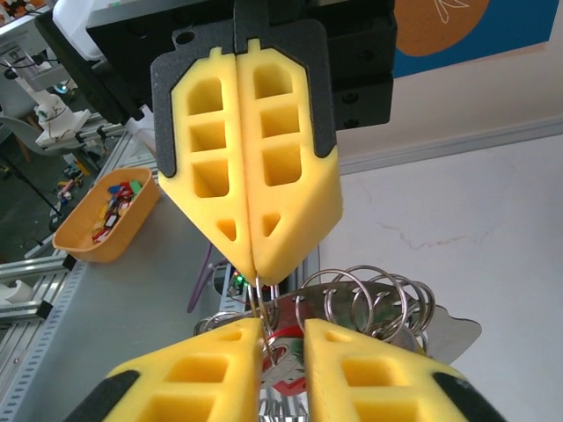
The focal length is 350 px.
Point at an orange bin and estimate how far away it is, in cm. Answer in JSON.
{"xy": [73, 236], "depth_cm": 76.5}
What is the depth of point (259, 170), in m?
0.092
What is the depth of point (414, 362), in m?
0.068
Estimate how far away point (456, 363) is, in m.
0.424
